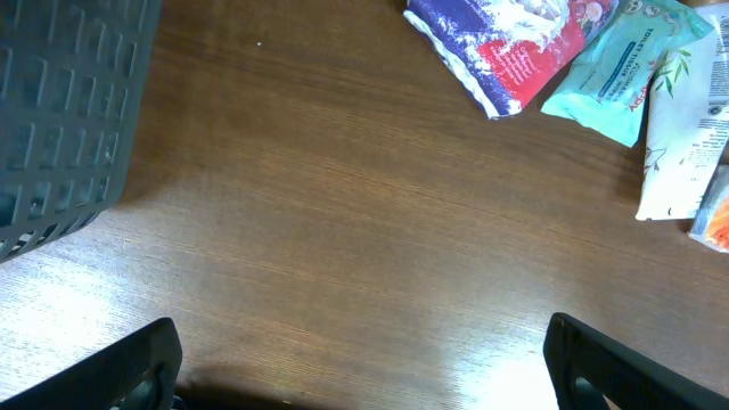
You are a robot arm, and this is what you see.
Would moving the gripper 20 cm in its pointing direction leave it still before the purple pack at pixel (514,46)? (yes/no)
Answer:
yes
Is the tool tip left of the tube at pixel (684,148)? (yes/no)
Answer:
yes
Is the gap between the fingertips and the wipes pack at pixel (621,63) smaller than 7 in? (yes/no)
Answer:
no
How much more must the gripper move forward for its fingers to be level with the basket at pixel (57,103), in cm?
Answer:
approx. 16.3 cm
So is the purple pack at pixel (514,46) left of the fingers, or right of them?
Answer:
right
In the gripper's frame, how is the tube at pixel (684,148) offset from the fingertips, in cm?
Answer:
right by 27.9 cm; down by 2.4 cm; forward by 23.9 cm
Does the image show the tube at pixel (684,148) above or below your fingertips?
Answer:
above
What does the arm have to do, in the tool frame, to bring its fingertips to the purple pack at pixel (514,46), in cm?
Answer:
right by 11.6 cm; up by 5.8 cm; forward by 24.0 cm
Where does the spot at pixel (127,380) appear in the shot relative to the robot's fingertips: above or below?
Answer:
below
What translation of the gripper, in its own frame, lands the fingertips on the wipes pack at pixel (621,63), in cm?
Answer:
right by 21.8 cm; up by 4.4 cm; forward by 26.3 cm
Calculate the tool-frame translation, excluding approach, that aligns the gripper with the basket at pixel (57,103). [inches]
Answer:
left by 7.6 in; up by 1.1 in
